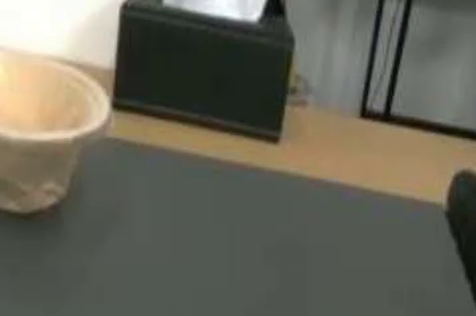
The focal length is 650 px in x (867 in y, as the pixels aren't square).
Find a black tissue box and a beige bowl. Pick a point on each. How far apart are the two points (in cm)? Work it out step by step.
Black tissue box: at (200, 69), depth ≈ 74.0 cm
Beige bowl: at (23, 159), depth ≈ 46.2 cm
Gap across the image ≈ 17.3 cm
Depth gap = 74.0 - 46.2 = 27.8 cm
Total distance = √(gap across the image² + depth gap²) = √(17.3² + 27.8²) = 32.7 cm
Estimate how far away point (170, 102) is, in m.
0.753
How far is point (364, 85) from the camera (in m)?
2.936
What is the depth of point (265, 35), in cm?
72.9
